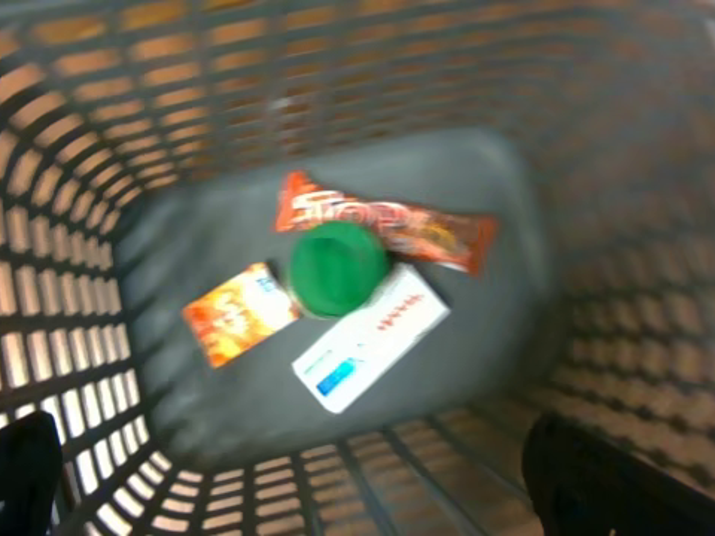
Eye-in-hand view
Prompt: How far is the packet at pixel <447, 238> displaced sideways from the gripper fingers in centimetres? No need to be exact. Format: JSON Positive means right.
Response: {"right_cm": 13}

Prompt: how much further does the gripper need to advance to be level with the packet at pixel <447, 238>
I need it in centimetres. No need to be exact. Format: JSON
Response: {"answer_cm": 30}

